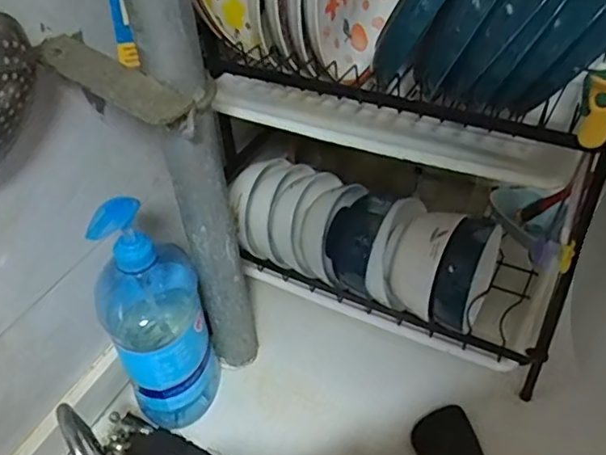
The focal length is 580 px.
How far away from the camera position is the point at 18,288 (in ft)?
1.758

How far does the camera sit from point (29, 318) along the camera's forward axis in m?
0.551

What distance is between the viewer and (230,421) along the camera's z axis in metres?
0.649

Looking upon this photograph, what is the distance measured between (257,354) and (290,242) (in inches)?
5.60

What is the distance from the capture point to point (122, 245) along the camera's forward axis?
525 mm

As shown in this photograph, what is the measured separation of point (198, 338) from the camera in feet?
1.944

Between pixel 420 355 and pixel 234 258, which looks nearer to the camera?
pixel 234 258

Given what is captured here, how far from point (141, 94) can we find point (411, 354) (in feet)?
1.382

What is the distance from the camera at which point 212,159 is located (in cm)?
50.6

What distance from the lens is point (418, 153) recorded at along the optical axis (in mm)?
501

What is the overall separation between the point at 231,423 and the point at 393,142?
1.169 ft

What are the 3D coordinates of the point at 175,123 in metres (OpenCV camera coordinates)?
(-0.095, -0.078, 0.437)

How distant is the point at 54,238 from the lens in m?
0.562

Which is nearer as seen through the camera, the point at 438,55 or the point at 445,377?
the point at 438,55

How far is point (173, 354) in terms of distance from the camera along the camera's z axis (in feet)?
1.855

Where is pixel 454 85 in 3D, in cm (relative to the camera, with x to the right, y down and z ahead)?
(12.8, -12.0, 49.4)

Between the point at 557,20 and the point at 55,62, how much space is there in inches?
15.23

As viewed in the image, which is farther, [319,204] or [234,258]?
[319,204]

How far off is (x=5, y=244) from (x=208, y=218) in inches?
6.98

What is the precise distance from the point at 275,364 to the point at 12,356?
29.3 cm

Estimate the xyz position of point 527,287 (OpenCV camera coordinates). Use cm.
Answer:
(26.4, 7.1, 69.1)

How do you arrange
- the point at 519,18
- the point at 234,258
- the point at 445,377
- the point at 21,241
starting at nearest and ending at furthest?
1. the point at 519,18
2. the point at 21,241
3. the point at 234,258
4. the point at 445,377

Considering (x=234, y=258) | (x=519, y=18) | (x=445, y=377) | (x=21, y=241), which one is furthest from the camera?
(x=445, y=377)
